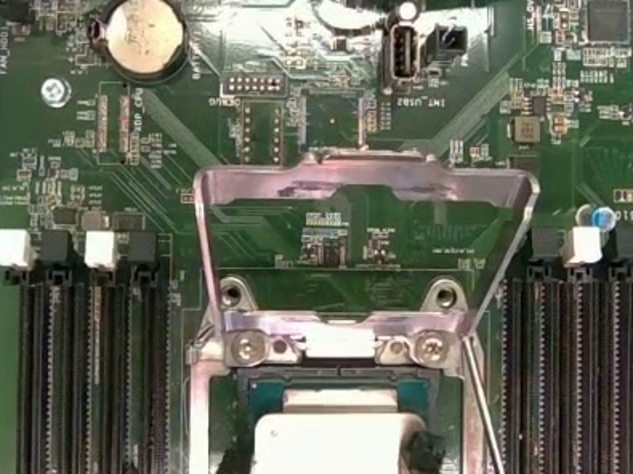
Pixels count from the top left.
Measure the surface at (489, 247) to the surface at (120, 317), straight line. 9.7 cm
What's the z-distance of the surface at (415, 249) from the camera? 16.8 cm
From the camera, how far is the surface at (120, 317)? 16.1 cm
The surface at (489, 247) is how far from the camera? 16.9 cm
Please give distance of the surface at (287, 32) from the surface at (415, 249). 6.6 cm
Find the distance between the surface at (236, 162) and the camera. 16.6 cm
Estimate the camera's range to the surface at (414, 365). 16.6 cm
